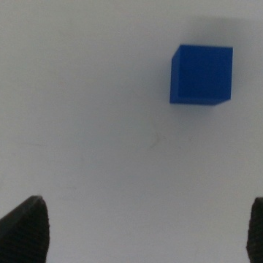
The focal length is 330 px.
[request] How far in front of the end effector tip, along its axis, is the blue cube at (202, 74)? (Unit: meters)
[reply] about 0.199 m
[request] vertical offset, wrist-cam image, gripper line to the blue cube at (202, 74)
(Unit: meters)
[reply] up by 0.018 m
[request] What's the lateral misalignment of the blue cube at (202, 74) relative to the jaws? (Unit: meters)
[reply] right by 0.057 m
